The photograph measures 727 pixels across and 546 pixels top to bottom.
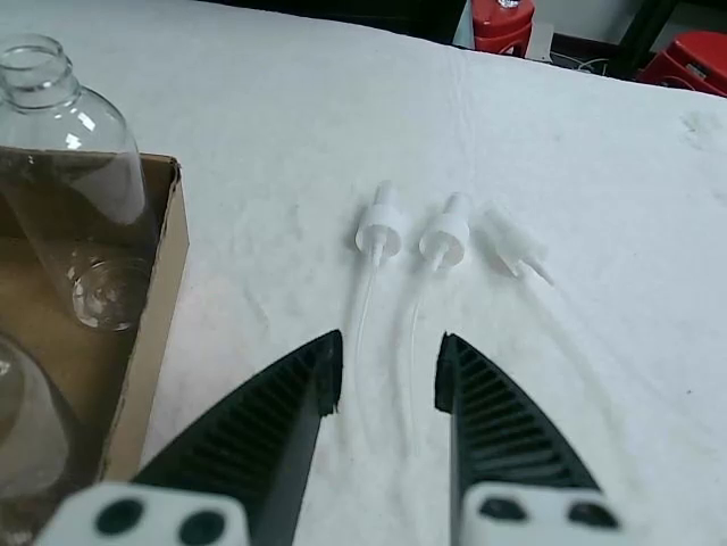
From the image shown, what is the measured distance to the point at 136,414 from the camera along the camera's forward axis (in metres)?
0.178

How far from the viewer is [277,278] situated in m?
0.246

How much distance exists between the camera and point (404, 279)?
0.260 m

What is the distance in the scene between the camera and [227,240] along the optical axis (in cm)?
25.4

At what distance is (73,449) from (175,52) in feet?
0.855

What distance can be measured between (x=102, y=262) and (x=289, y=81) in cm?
19.7

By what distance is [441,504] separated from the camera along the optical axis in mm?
198

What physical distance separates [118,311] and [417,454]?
0.137 metres

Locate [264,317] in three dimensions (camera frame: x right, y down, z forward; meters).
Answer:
(-0.049, 0.020, 0.231)

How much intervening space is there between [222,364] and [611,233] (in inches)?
9.26

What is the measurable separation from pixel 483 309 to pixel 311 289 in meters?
0.086

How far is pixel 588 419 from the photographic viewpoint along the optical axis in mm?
230

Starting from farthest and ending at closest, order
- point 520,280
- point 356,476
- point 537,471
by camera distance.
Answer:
1. point 520,280
2. point 356,476
3. point 537,471

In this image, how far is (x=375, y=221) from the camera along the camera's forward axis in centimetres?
26.4

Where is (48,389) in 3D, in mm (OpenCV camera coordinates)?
(-123, 44, 195)

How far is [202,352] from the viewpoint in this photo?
21.6cm

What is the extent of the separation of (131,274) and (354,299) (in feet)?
0.322

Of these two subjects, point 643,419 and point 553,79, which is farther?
point 553,79

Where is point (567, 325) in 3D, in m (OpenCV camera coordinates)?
(0.099, 0.027, 0.260)

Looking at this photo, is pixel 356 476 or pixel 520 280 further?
pixel 520 280

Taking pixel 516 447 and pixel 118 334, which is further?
pixel 118 334

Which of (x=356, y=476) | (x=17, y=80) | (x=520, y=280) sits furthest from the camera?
(x=520, y=280)

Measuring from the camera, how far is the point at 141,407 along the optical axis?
18.3cm
